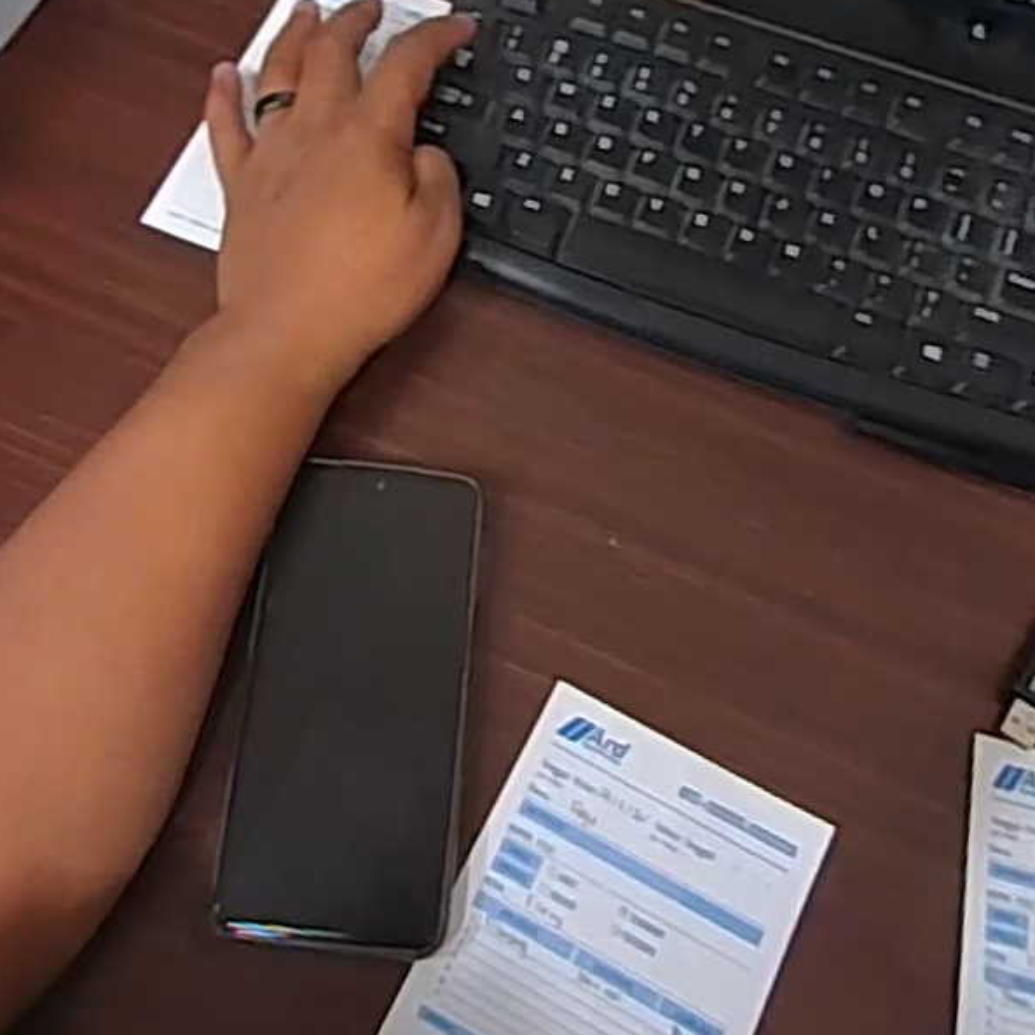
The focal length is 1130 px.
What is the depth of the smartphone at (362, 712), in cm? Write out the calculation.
Edge pixels: (385, 464), (327, 948)
True size parallel to the image plane ≈ 17.0 cm
Size in the image = √((385 − 327)² + (948 − 464)²) = 487 px
Depth = focal length × true size / size in the image = 1130 × 17.0 / 487 = 39.4 cm
